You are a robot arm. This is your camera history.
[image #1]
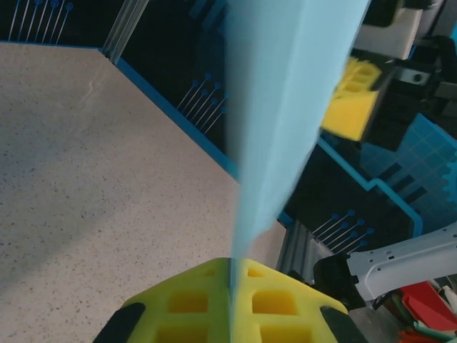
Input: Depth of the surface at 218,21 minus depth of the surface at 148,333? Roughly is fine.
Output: The surface at 218,21 is farther by 66cm.
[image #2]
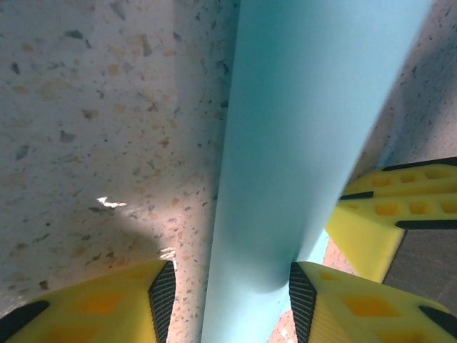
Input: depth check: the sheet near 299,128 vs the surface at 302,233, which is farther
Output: Probably the surface at 302,233.
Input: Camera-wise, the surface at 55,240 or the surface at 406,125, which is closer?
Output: That would be the surface at 55,240.
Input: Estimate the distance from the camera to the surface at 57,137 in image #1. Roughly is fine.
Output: Close to 46cm.
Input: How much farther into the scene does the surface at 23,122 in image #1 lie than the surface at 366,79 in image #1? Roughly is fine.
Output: The gap is 25cm.
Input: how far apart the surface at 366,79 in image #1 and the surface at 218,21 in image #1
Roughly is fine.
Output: Best guess: 63cm.
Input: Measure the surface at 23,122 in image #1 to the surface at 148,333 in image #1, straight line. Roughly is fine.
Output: Around 50cm, point to point.
